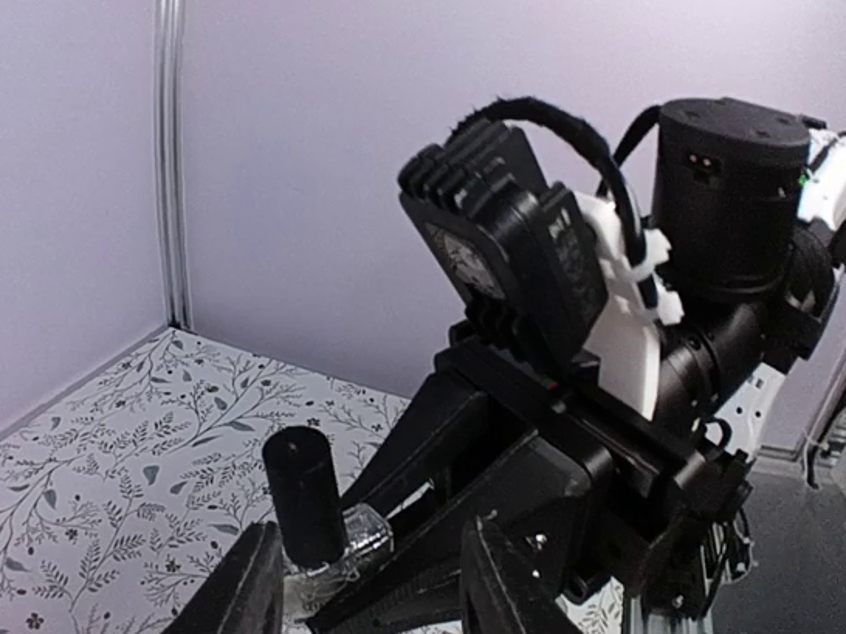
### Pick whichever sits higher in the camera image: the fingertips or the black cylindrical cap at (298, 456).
the black cylindrical cap at (298, 456)

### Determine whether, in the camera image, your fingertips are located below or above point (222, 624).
above

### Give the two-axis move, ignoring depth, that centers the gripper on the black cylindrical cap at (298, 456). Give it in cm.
left by 1.5 cm; up by 0.9 cm

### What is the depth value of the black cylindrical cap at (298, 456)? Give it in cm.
10.4 cm

